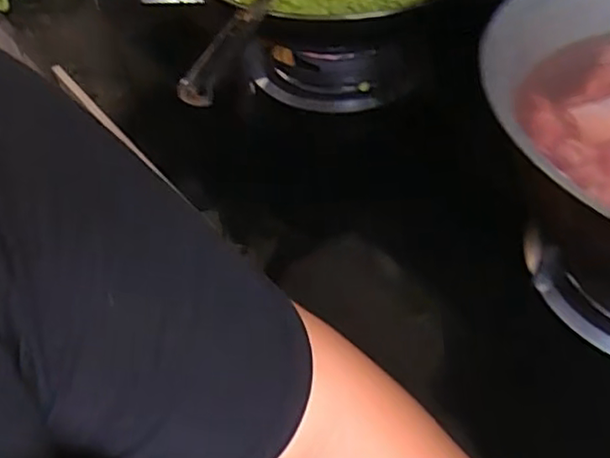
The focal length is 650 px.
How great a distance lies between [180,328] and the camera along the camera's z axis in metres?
0.263

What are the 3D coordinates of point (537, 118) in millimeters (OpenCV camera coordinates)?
(184, -87, 495)

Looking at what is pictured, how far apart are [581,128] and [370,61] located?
31.3cm

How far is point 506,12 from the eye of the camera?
486 mm

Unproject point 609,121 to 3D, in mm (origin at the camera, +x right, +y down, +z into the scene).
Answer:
(235, -83, 478)

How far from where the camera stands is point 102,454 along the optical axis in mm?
256

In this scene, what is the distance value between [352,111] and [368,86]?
3.4 cm

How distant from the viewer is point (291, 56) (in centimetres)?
73.9

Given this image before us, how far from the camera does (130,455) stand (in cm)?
26.4

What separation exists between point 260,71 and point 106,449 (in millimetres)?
587

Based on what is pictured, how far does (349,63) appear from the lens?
732 millimetres

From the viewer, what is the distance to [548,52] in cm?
54.0

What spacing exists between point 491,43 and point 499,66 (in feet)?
0.058

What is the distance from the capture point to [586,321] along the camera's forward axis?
20.86 inches

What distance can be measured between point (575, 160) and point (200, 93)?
0.296 meters

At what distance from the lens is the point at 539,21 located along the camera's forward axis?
1.714 ft

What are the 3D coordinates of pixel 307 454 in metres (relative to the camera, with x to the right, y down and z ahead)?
(0.002, 0.106, 0.315)
